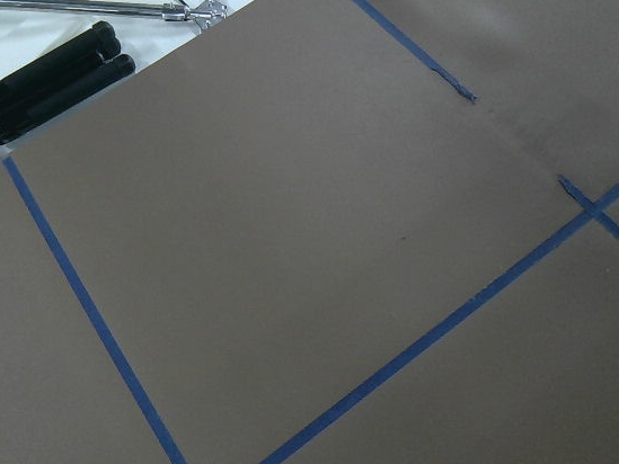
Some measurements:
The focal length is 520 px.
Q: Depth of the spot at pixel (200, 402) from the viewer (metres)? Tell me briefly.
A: The camera sees the spot at pixel (200, 402) at a depth of 0.417 m.
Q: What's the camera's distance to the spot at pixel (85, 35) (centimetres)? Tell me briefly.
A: The spot at pixel (85, 35) lies at roughly 63.8 cm from the camera.
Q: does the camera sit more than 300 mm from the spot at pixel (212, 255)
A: Yes.
